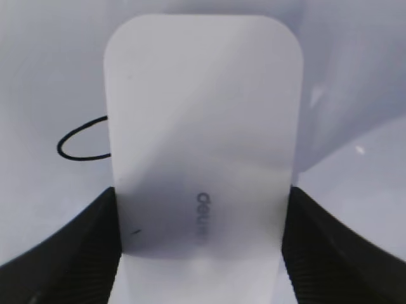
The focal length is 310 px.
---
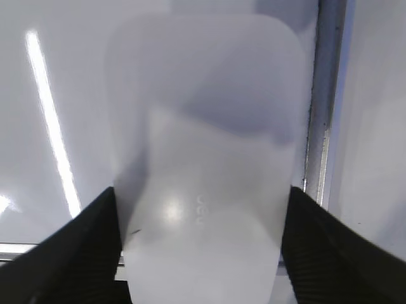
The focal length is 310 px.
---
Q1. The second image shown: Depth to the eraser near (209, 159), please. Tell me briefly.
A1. Maybe 102 millimeters.

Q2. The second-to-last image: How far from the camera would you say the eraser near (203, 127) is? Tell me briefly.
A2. Looks like 100 millimeters.

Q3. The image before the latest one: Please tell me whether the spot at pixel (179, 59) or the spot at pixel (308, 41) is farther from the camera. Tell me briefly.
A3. It's the spot at pixel (308, 41).

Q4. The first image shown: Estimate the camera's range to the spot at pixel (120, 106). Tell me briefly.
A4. I'd estimate 98 millimeters.

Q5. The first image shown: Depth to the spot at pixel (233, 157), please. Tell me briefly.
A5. Approximately 103 millimeters.

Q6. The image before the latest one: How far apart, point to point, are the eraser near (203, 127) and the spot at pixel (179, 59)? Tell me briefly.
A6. They're about 22 millimeters apart.

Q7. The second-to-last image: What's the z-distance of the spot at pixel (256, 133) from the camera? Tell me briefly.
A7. The depth is 101 millimeters.

